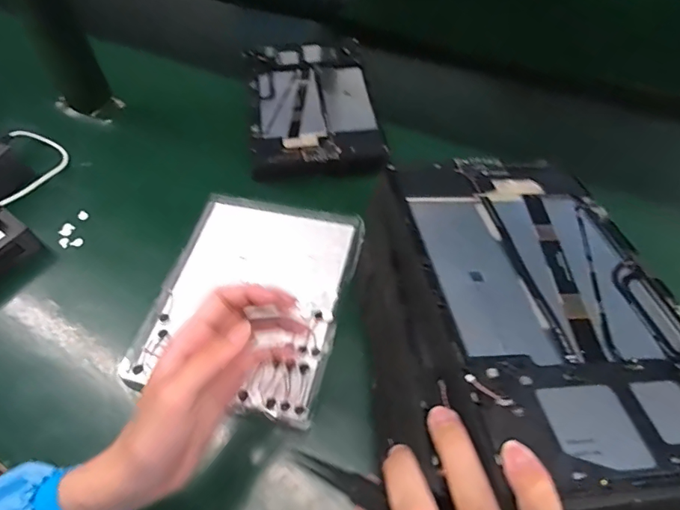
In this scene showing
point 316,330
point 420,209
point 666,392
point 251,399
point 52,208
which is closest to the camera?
point 666,392

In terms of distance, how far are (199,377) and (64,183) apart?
37.7 centimetres

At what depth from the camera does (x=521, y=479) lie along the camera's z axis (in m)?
0.200

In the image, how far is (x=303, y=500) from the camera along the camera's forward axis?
1.116ft

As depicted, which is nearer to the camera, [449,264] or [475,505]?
[475,505]

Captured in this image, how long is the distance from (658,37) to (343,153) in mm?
454

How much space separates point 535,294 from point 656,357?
66 millimetres

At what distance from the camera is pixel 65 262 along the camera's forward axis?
0.492 m

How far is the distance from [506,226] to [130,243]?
16.21 inches

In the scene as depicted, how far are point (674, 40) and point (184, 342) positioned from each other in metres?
0.702

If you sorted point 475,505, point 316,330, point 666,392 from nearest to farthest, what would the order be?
point 475,505 < point 666,392 < point 316,330

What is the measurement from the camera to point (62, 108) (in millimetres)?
603

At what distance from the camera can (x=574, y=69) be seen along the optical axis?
0.698m

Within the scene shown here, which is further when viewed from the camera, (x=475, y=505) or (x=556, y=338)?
(x=556, y=338)

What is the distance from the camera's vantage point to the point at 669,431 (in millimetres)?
237

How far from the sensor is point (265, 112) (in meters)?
0.562

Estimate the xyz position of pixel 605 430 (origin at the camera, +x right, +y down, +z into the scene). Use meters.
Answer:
(0.124, 0.083, 0.233)

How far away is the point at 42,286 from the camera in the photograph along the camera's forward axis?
483mm

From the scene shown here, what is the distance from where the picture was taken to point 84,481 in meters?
0.267

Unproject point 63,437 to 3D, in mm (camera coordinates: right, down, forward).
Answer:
(-228, 151, 372)

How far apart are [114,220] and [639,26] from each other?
0.707m

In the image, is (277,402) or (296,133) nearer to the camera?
(277,402)

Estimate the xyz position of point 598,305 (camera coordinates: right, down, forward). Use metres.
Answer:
(0.150, 0.030, 0.290)
